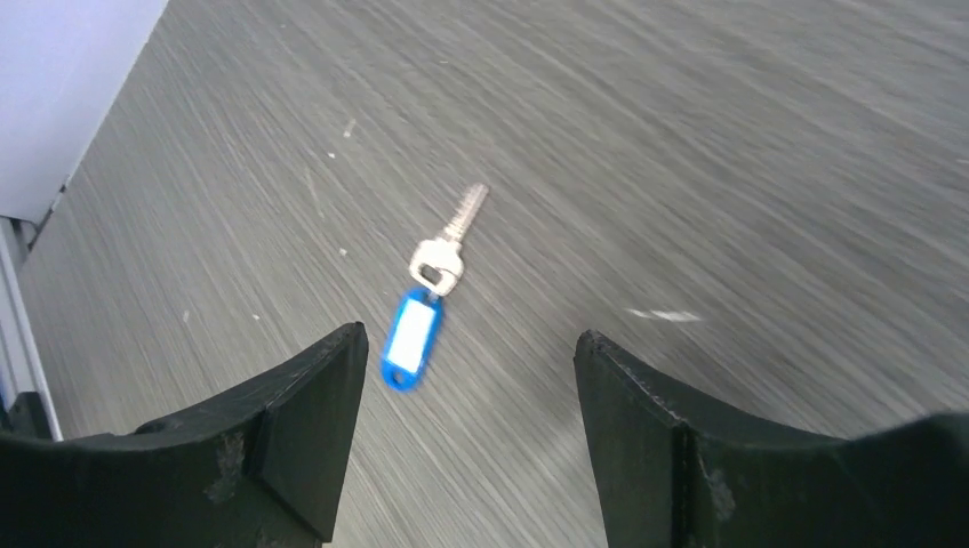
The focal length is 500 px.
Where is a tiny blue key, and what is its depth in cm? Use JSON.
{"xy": [418, 319], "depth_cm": 22.0}
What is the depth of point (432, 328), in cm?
21.9
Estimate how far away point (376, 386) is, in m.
0.233
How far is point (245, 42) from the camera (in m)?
0.320
